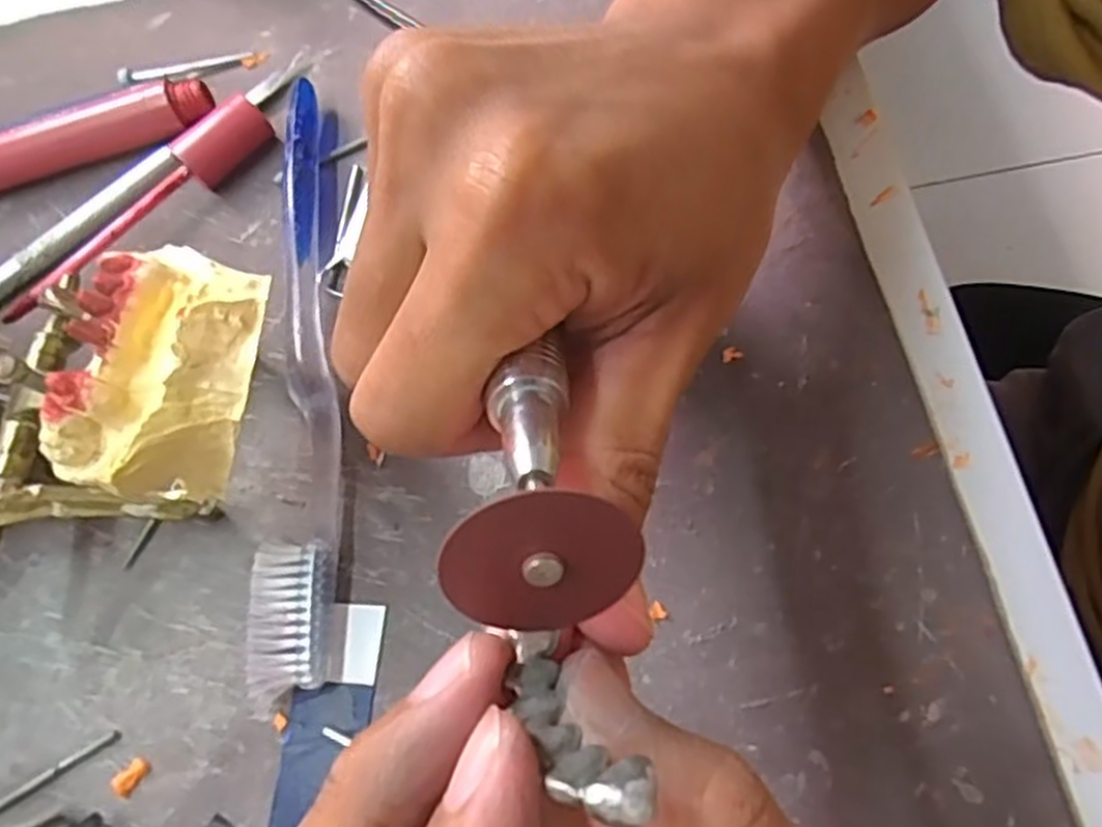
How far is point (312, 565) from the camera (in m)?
0.23
